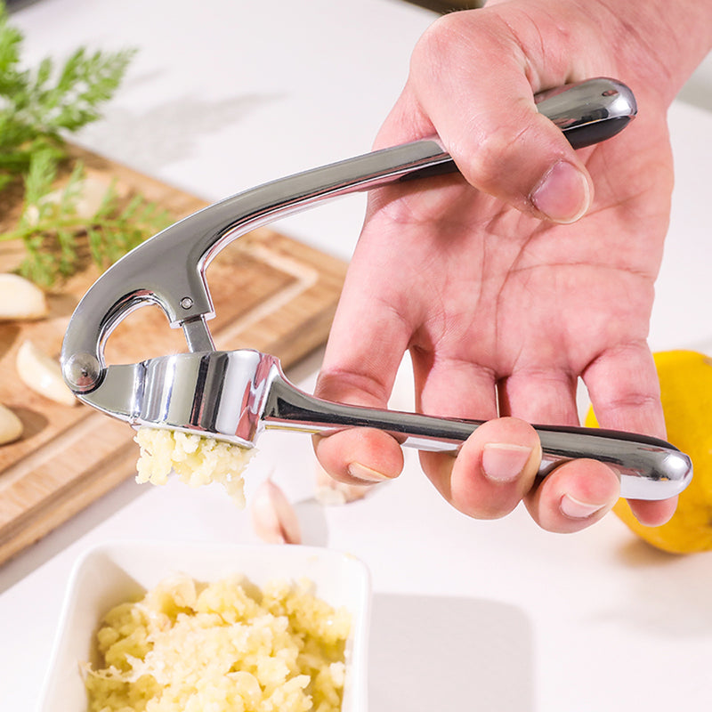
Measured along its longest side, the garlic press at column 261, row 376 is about 170 mm.
